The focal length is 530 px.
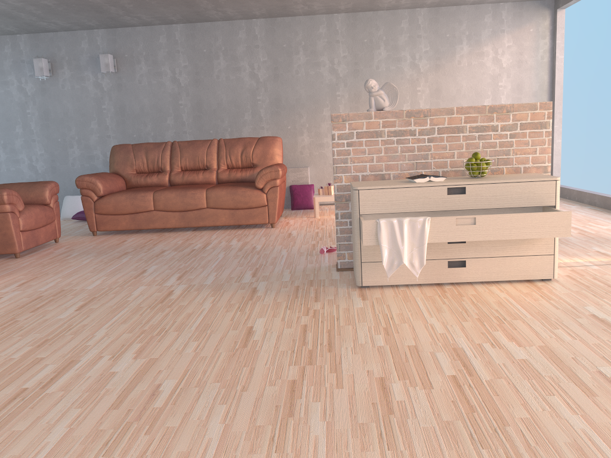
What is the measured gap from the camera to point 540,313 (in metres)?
2.59

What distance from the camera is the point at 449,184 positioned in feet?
9.97

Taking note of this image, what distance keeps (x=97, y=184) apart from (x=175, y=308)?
10.1ft

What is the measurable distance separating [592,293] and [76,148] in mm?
6579

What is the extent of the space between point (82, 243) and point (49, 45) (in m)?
3.34

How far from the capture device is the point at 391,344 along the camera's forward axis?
90.9 inches

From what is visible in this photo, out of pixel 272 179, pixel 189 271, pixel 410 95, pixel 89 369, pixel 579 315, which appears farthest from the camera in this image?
pixel 410 95

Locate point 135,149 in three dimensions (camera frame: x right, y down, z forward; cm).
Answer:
(-200, -94, 624)

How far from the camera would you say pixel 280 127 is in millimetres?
7073

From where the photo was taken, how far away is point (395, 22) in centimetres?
679

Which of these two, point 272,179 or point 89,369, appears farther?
point 272,179

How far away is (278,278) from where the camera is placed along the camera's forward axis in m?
3.52

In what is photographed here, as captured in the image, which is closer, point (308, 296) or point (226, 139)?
point (308, 296)

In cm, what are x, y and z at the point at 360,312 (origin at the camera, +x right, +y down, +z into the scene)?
(29, 43, 275)

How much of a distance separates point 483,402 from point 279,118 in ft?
18.8

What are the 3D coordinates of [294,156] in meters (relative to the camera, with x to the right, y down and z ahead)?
(-0.15, -0.98, 7.13)

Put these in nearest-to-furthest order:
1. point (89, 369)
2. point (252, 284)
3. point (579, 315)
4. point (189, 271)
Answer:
point (89, 369) → point (579, 315) → point (252, 284) → point (189, 271)

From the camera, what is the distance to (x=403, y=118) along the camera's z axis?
343cm

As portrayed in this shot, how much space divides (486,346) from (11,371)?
2.01m

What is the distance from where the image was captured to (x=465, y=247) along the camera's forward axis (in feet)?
10.2

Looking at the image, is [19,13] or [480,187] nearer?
[480,187]

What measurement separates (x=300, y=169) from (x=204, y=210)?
1.85 m

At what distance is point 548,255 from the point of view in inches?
121
